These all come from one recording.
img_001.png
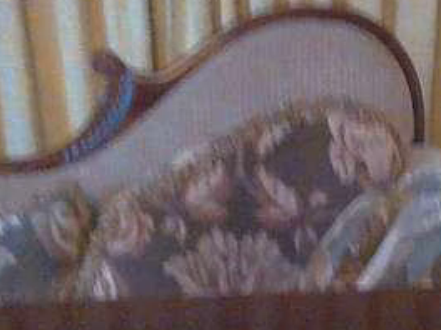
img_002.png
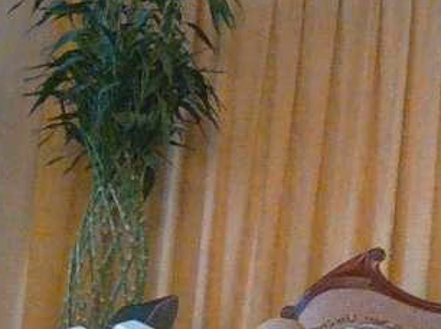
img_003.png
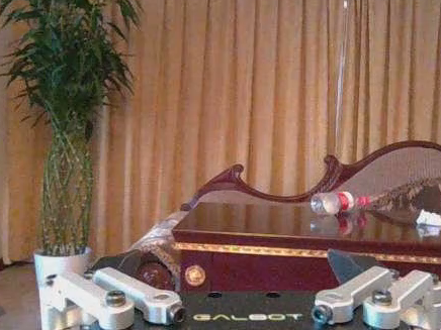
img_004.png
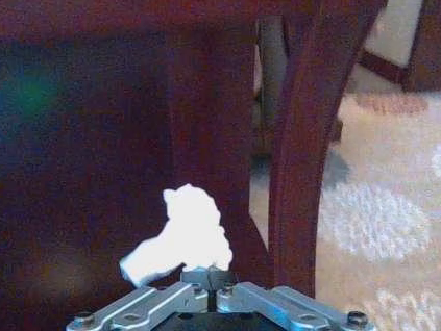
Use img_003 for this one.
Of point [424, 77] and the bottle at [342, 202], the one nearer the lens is the bottle at [342, 202].
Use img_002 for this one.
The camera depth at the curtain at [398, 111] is 2.63 m.
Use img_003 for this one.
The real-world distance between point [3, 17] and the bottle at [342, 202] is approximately 2.88 m.
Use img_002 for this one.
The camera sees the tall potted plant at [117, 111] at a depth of 2.19 m.
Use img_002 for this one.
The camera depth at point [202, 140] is 2.89 m.
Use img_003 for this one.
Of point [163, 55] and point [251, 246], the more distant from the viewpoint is point [163, 55].
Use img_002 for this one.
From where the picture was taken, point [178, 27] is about 2.45 m away.
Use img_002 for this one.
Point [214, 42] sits 2.92 m from the camera.
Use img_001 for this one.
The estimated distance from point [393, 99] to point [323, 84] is 0.19 m.
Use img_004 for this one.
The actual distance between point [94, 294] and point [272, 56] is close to 0.80 m.
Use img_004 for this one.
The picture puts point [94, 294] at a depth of 0.86 m.
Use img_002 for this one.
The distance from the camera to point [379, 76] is 2.69 m.
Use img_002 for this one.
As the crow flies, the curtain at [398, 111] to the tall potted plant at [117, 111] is 1.31 m.
